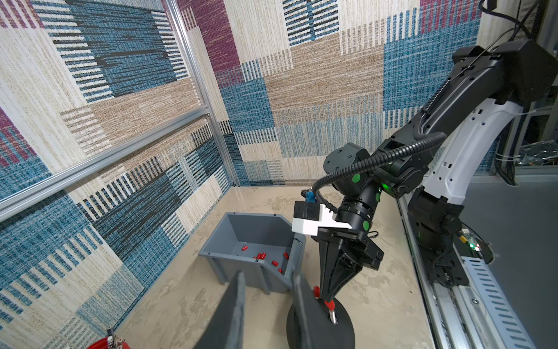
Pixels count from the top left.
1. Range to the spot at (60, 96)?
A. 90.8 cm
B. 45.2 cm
B.
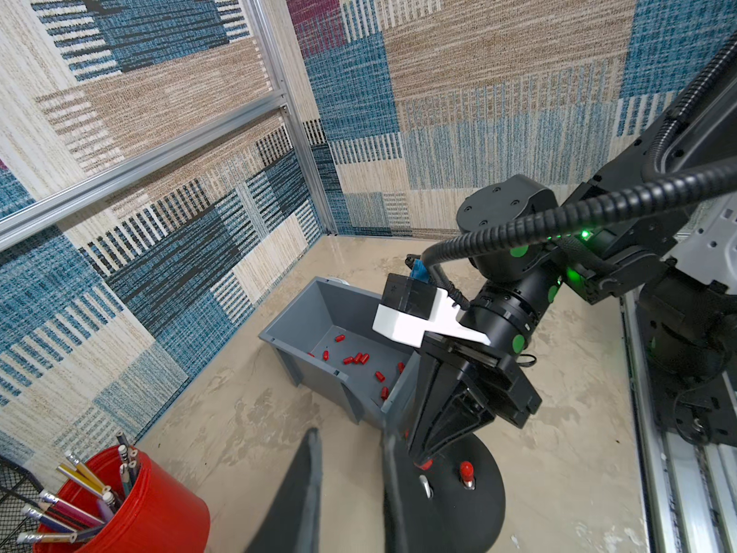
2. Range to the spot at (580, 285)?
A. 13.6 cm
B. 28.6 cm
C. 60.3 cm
B.
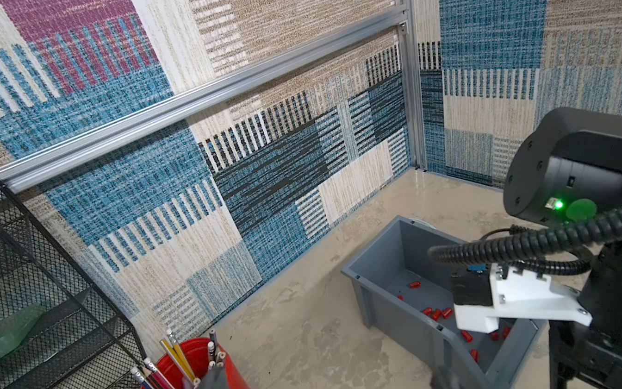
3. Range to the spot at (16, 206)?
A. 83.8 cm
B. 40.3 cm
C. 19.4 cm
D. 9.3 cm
B.
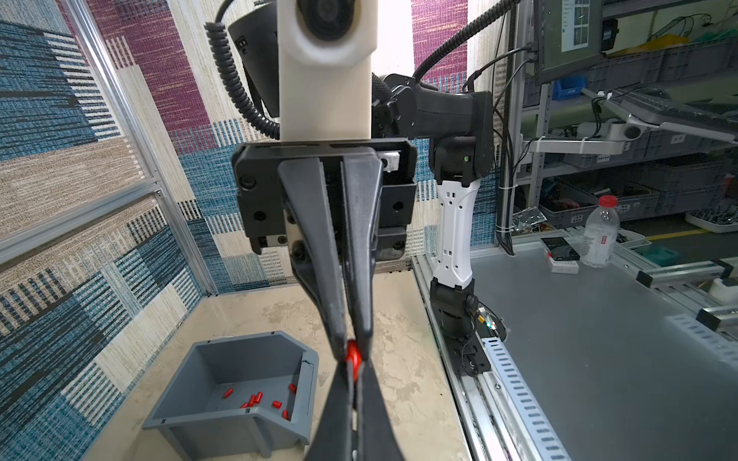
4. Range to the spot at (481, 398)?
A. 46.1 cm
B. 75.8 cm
A.
